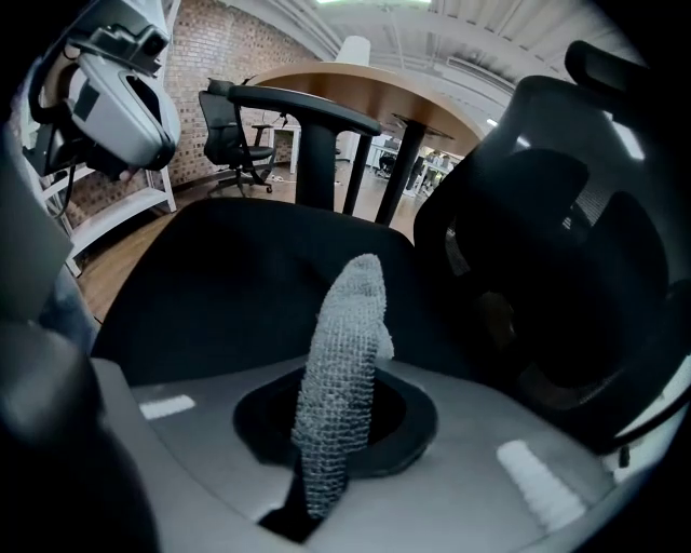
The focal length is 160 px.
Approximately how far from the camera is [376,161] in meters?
3.780

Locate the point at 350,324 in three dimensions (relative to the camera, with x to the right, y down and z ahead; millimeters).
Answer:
(4, 26, 78)

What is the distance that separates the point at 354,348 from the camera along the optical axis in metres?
0.072

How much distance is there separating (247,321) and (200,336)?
4.0 centimetres

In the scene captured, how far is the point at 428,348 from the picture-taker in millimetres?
150

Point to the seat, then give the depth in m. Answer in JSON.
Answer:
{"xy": [228, 269], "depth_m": 0.146}

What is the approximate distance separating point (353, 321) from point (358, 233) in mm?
210

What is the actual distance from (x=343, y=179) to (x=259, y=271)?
2.877 meters

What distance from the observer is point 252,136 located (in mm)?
1635

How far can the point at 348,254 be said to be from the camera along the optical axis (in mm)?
220

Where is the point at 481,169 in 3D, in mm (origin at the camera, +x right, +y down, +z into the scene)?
(236, -178, 200)

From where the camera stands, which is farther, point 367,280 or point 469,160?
point 469,160

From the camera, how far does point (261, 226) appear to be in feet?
0.673

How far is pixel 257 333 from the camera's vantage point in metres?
0.115

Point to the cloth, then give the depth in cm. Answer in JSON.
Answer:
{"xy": [346, 356], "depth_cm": 7.1}

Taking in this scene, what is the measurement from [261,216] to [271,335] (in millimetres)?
178

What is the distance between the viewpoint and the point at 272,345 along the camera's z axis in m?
0.113

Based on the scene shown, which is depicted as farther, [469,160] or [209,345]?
[469,160]
